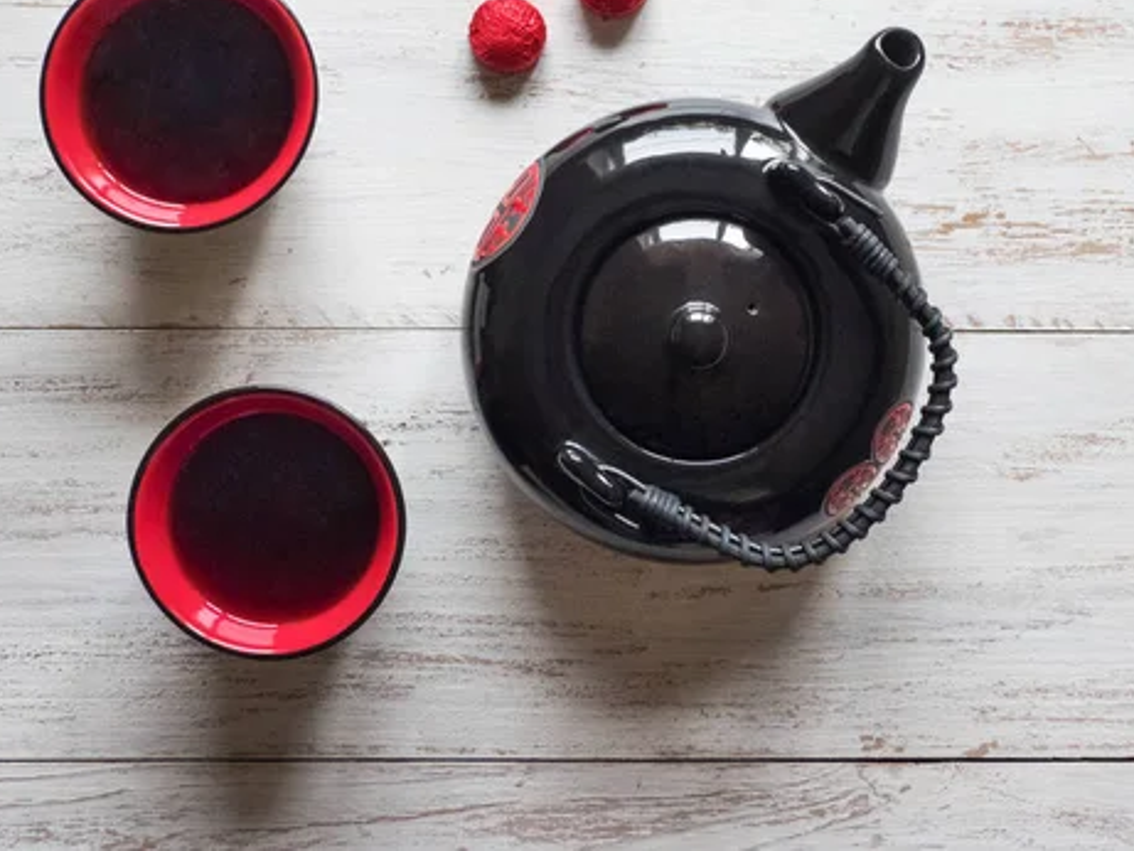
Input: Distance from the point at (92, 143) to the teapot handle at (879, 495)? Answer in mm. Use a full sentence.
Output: The real-world distance between the teapot handle at (879, 495) and the point at (92, 143) is approximately 273 mm.
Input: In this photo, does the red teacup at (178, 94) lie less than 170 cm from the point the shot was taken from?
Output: Yes
